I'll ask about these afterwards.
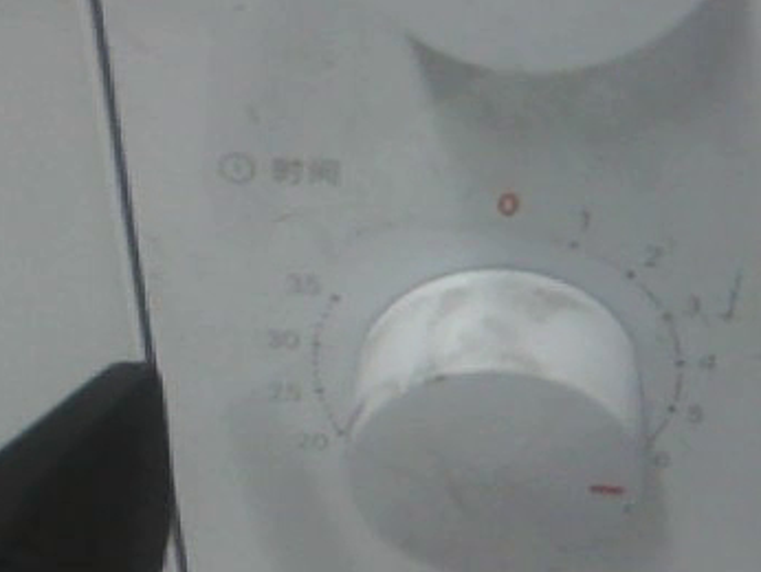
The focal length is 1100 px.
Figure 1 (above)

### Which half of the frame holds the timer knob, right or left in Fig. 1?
right

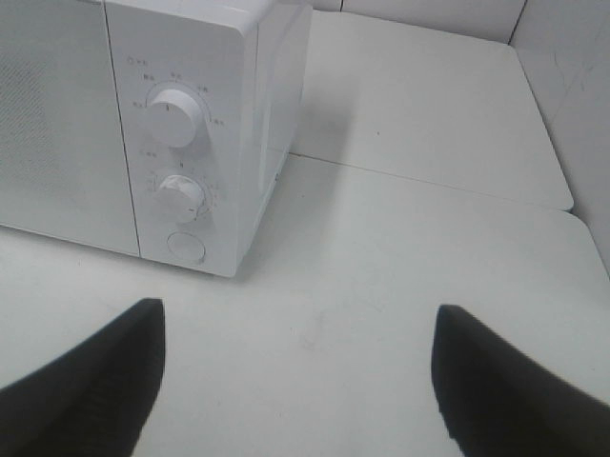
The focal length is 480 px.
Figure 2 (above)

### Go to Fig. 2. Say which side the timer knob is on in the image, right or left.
left

